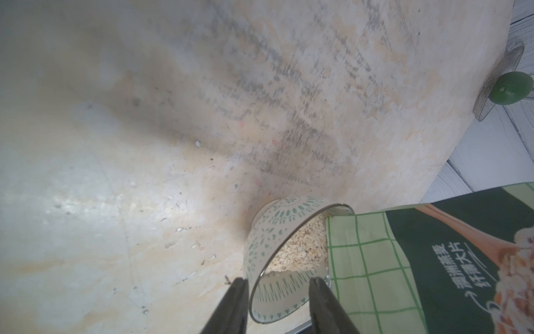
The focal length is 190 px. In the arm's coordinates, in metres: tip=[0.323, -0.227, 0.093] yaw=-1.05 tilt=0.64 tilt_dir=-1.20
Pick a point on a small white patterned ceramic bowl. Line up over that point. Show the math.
Small white patterned ceramic bowl: pixel (259, 239)
Going straight down, the gripper lands at: (214, 198)
Error right in the image ~ 0.014 m
Error up in the image ~ -0.015 m
Image right, in the arm's axes = (cos(yaw), sin(yaw)) = (cos(-1.05), sin(-1.05)) = (0.498, -0.867)
Image up, in the arm's axes = (-sin(yaw), cos(yaw)) = (0.867, 0.498)
Move = error right * image right + error up * image up = 0.014 * (0.498, -0.867) + (-0.015) * (0.867, 0.498) = (-0.006, -0.020) m
New position = tip + move = (0.323, -0.227) + (-0.006, -0.020) = (0.317, -0.247) m
Length of the move = sqrt((-0.006)**2 + (-0.020)**2) = 0.021 m
Lined up before the move (within 0.02 m)? 0.021 >= 0.02, so no
